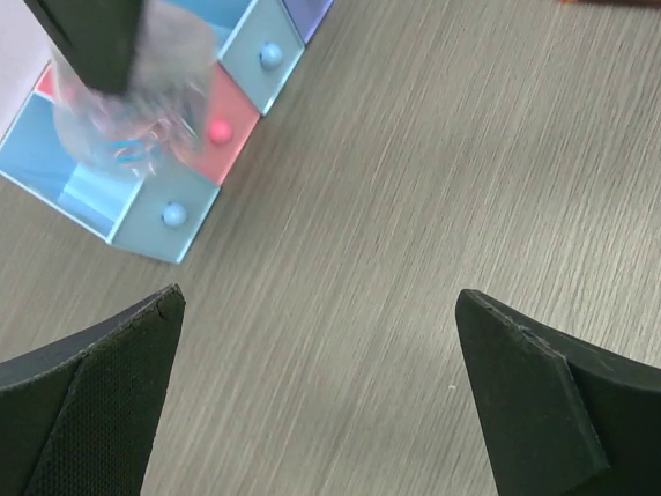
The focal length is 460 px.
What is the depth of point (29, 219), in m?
0.44
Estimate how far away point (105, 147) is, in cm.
17.5
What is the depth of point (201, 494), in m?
0.31
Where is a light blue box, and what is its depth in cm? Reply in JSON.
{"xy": [140, 207], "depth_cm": 31.6}
